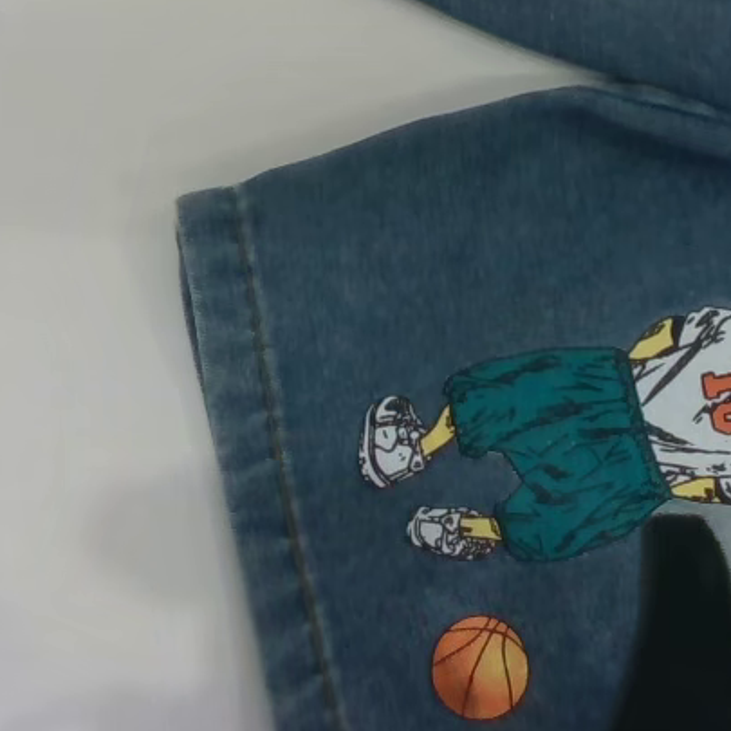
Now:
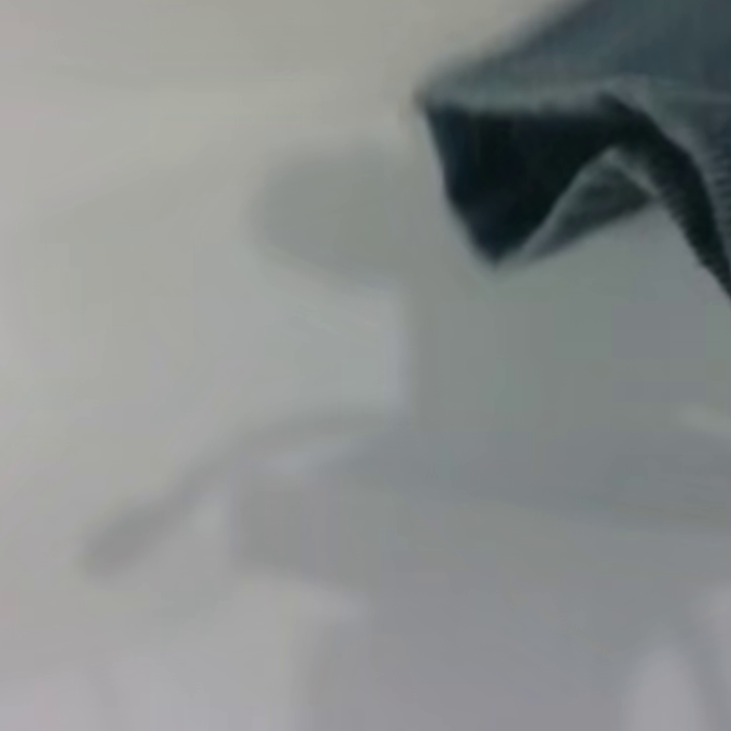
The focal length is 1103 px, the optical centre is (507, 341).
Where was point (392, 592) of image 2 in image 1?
out of view
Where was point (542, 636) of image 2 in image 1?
out of view
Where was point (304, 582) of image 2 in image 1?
out of view
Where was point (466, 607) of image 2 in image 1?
out of view
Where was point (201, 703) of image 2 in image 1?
out of view
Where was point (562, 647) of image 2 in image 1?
out of view
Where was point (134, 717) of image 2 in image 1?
out of view
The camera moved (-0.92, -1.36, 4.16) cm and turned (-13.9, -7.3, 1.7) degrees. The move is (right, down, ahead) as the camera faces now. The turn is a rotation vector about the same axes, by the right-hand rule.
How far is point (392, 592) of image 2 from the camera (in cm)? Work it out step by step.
Same point in image 1: out of view, so can't triangulate
Depth by eye ≈ 24.6 cm
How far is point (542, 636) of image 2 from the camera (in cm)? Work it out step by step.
Same point in image 1: out of view, so can't triangulate
Depth by eye ≈ 24.6 cm
